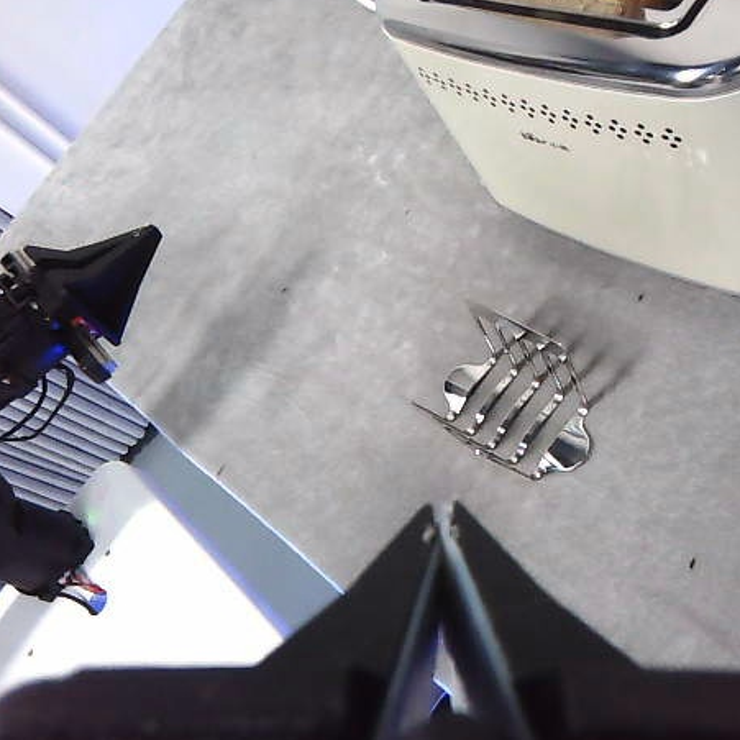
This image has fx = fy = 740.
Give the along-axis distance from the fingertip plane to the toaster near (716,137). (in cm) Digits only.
21.1
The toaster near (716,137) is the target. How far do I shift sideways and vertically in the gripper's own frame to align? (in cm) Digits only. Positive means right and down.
[+11.0, -5.5]
